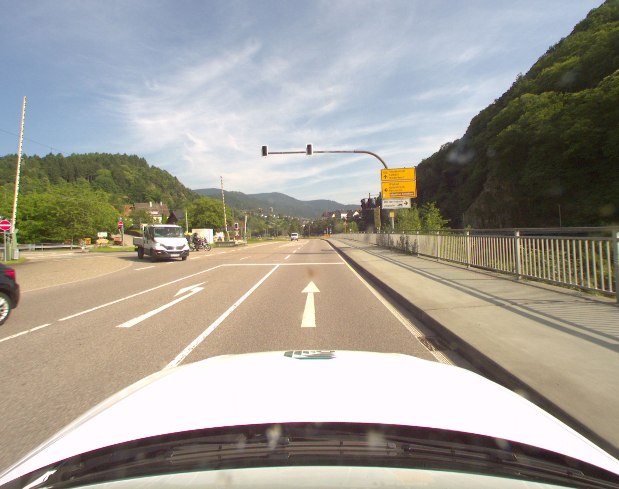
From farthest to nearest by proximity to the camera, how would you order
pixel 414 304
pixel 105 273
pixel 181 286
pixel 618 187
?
pixel 618 187
pixel 105 273
pixel 181 286
pixel 414 304

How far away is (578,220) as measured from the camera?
70.0 metres

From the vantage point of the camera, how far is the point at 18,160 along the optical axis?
2171 centimetres

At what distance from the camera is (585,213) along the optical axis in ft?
231

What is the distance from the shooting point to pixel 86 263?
58.0 ft

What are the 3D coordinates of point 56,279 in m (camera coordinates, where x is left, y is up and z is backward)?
(16.80, -2.28, -20.69)

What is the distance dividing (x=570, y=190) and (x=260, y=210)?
76675 millimetres

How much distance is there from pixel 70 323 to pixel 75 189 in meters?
64.8

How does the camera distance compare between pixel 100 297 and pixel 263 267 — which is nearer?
pixel 100 297

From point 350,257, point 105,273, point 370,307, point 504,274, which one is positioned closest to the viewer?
point 370,307

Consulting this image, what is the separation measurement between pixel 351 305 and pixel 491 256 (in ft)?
15.3

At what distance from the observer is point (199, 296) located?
7.87 meters

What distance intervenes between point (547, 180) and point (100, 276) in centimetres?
9188

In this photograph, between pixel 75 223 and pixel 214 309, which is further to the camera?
pixel 75 223

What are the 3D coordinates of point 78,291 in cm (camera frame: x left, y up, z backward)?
(662, -133, -898)

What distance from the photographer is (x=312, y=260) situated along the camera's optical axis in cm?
1710

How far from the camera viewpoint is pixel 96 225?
6034 cm

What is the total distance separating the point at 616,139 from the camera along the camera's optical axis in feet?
213

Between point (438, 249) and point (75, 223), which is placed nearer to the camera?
point (438, 249)

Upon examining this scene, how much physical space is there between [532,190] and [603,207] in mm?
14820

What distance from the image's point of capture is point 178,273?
42.5 feet

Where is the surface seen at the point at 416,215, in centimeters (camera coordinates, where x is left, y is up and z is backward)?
(-718, 195, -2098)

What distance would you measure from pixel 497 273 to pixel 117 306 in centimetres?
955
